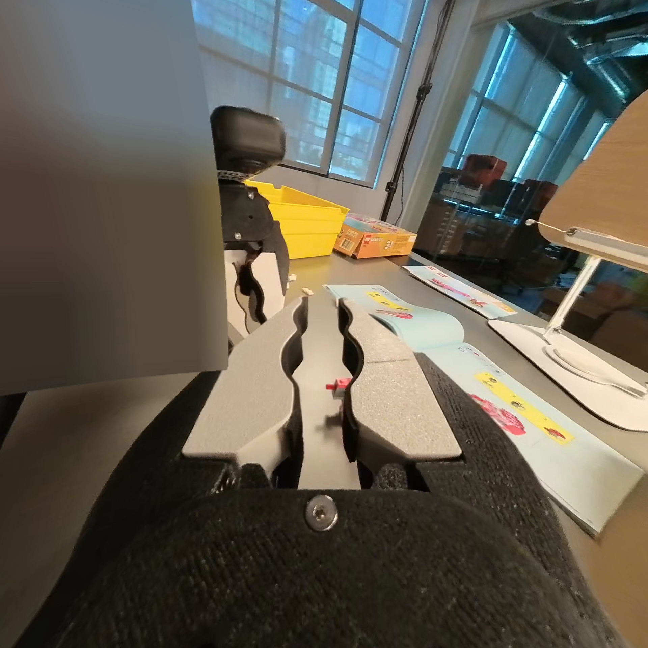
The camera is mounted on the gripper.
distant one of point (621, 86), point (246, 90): Point (621, 86)
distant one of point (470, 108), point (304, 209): Point (470, 108)
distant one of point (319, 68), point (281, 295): Point (319, 68)
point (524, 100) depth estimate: 3.96 m
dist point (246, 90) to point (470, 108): 2.97 m
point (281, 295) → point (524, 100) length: 5.74 m
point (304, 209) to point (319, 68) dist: 3.20 m
